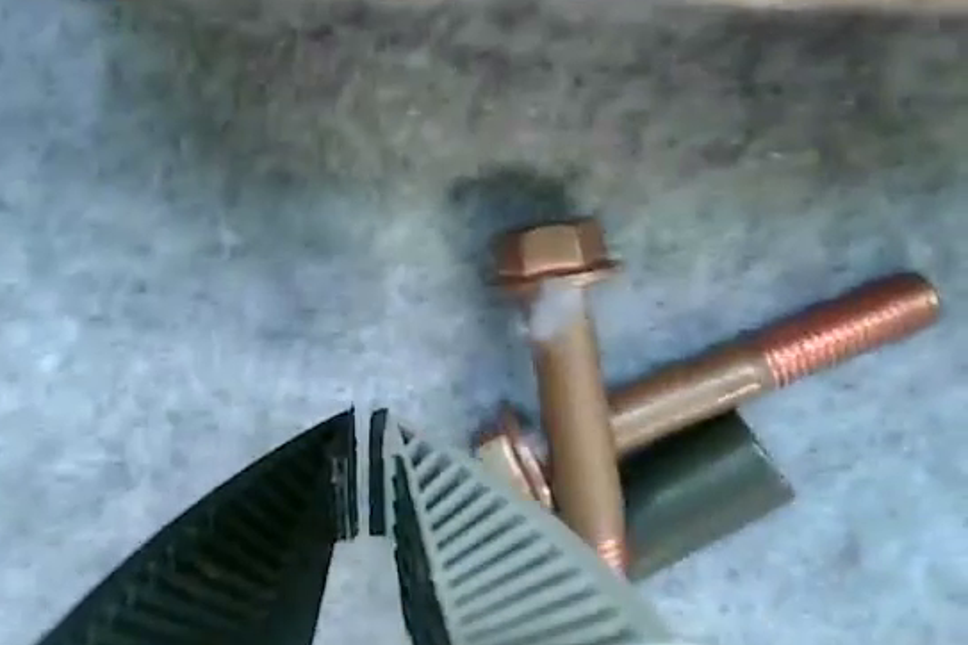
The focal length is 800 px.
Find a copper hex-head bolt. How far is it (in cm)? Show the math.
Pixel: (546, 262)
Opposite edges: (545, 224), (623, 532)
Size in pixels = √((623 - 545)² + (532 - 224)²) = 318 px
Real size ≈ 4.9 cm
Depth = focal length · real size / size in pixels = 800 · 4.9 / 318 = 12.3 cm
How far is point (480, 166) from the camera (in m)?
0.116
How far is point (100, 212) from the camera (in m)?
0.119
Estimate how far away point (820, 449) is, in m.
0.136
